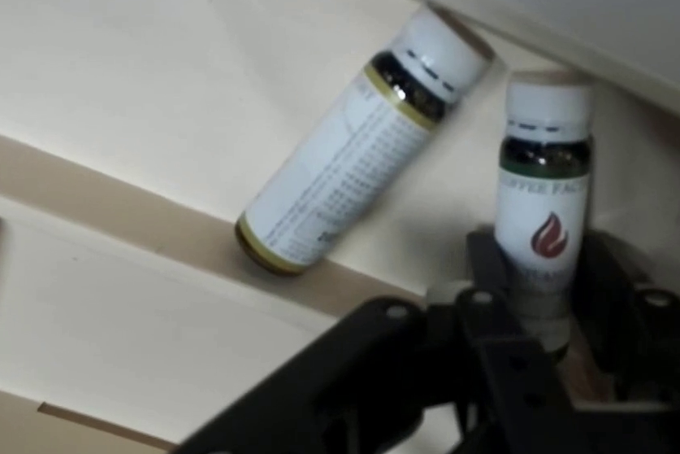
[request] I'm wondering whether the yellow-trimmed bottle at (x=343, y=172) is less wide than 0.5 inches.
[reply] nope
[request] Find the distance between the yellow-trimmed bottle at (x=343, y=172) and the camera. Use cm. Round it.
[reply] 15
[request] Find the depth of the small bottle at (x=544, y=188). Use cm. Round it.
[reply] 14
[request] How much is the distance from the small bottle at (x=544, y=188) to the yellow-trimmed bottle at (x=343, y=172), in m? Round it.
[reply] 0.05
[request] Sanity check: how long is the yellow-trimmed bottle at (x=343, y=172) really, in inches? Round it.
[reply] 3
